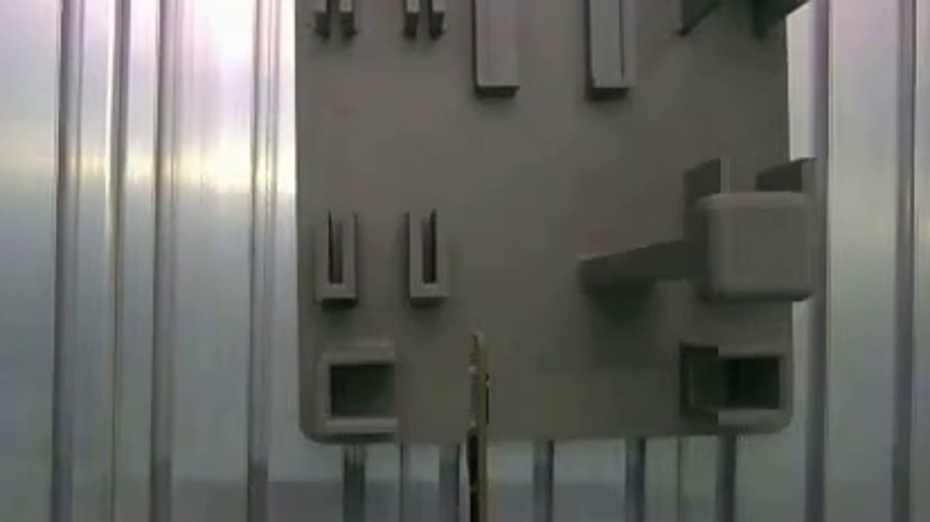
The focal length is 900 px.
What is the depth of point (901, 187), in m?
0.389
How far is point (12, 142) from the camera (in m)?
0.363
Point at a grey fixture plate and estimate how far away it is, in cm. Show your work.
Position in the image: (516, 82)
Edge pixels: (298, 180), (807, 180)
Size in pixels = 807 − 298 = 509 px
Physical size ≈ 20.0 cm
Depth = focal length × physical size ÷ size in pixels = 900 × 20.0 ÷ 509 = 35.4 cm
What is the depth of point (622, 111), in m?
0.372
